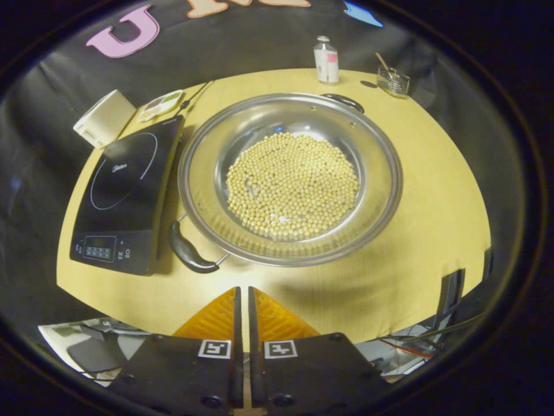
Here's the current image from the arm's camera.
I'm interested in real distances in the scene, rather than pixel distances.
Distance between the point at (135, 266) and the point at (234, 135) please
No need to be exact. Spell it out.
twenty-eight centimetres
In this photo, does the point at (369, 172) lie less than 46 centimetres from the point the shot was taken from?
yes
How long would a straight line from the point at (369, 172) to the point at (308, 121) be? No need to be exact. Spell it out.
fourteen centimetres
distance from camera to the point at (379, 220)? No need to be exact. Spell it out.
eighteen centimetres
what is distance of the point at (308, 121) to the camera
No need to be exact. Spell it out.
twenty-eight centimetres
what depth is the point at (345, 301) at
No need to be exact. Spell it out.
twenty centimetres
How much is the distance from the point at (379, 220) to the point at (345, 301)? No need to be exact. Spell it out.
twelve centimetres
